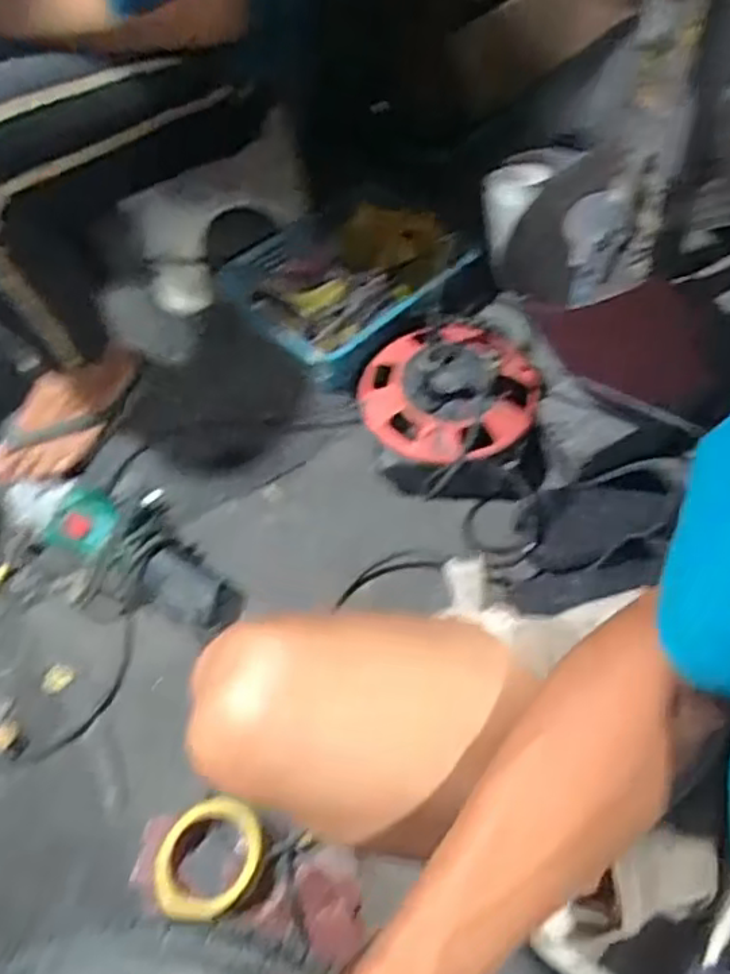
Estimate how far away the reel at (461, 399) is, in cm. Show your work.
Endpoints: (354, 396), (543, 396)
Physical size ≈ 21.9 cm
Size in the image = 543 − 354 = 189 px
Focal length ≈ 780 px
Distance = focal length × physical size ÷ size in the image = 780 × 21.9 ÷ 189 = 90.4 cm
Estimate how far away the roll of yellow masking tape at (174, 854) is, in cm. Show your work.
Endpoints: (210, 797), (210, 921)
Physical size ≈ 11.0 cm
Size in the image = 921 − 797 = 124 px
Distance = focal length × physical size ÷ size in the image = 780 × 11.0 ÷ 124 = 69.2 cm
